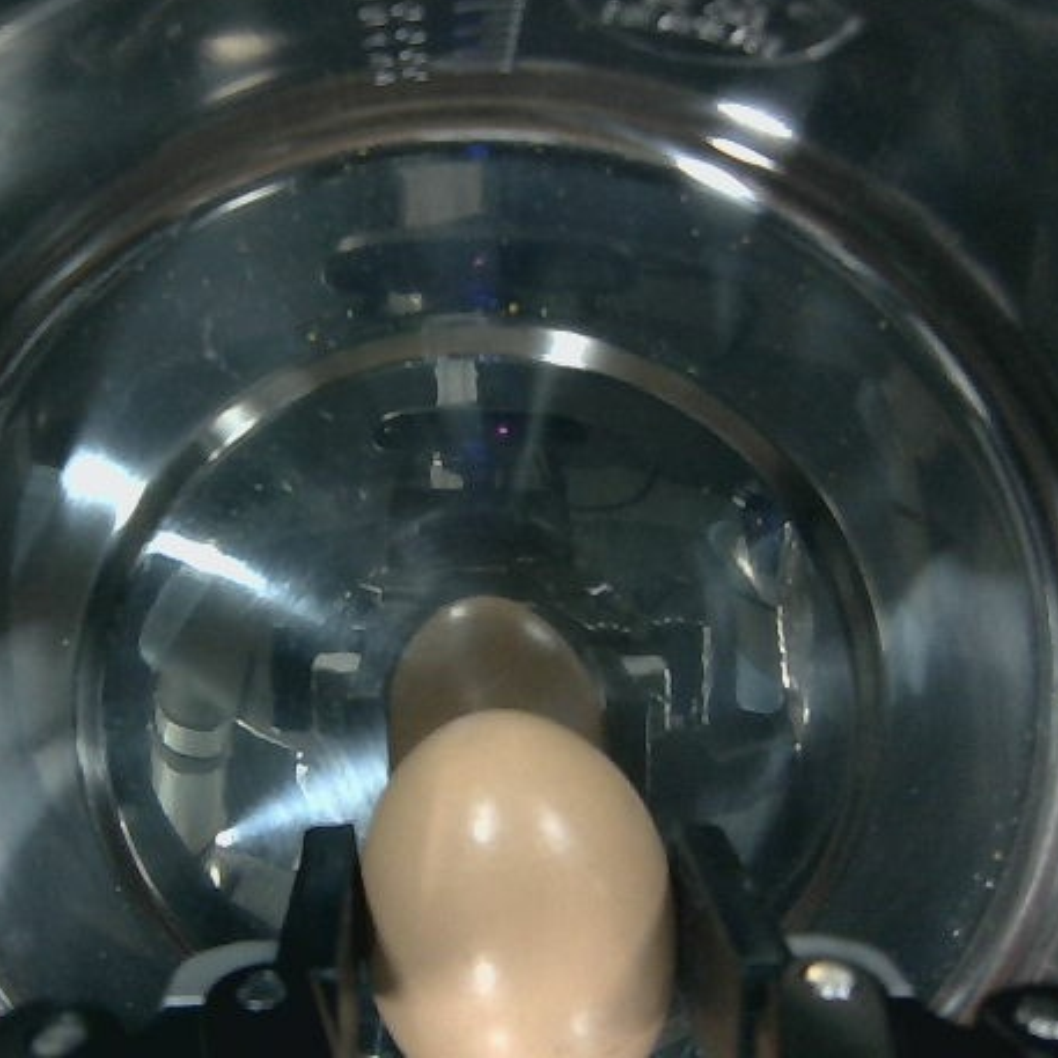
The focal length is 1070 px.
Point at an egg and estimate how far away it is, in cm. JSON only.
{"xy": [510, 862], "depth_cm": 12.4}
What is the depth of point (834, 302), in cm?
15.6
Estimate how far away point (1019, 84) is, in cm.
10.4
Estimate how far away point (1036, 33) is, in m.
0.10
